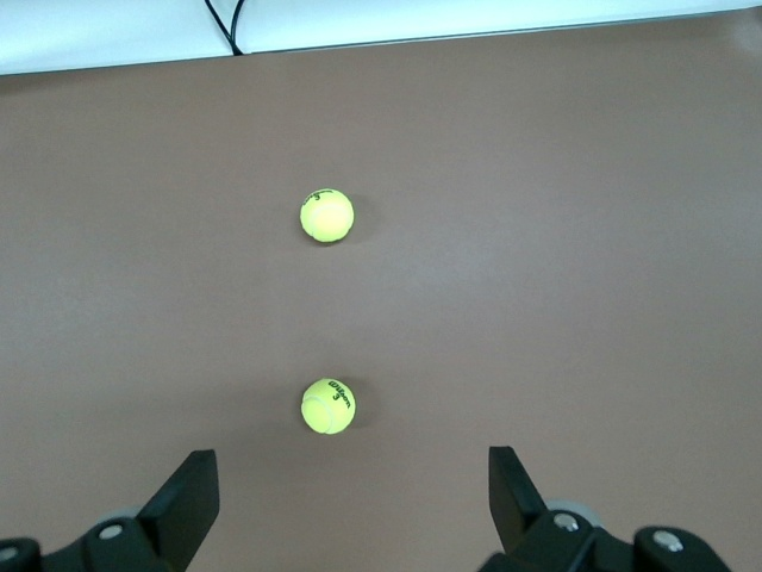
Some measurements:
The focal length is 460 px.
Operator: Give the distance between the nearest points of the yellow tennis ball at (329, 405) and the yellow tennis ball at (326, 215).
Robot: ~0.172 m
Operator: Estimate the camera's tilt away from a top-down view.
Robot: ~2 deg
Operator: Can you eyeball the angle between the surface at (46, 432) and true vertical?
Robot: ~90 deg
